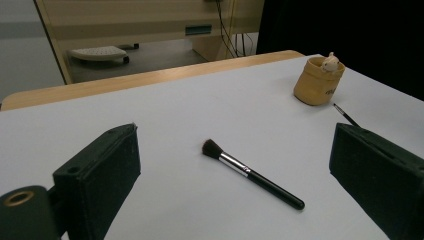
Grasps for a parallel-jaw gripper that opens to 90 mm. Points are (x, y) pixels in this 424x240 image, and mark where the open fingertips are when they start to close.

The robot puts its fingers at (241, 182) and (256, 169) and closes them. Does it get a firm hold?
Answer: Yes

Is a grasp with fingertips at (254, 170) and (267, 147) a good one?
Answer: No

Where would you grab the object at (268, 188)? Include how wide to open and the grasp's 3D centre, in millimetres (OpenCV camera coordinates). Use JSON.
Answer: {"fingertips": [[242, 184], [254, 167]], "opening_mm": 34, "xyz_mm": [48, 73, 285]}

